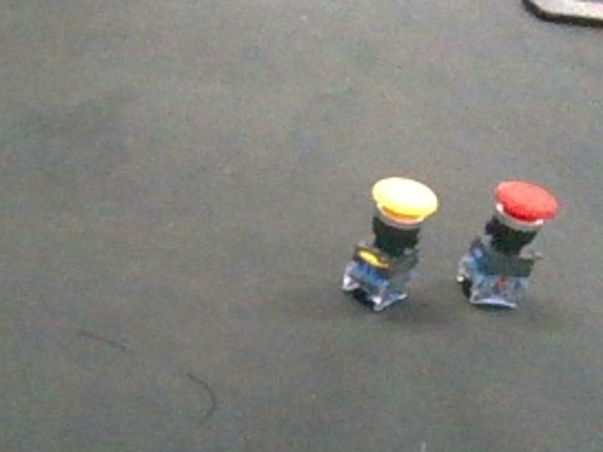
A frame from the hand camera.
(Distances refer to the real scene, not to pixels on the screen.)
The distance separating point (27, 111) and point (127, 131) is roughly 88 millimetres.
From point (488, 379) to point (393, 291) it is 83 millimetres.
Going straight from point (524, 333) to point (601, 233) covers 194 millimetres.
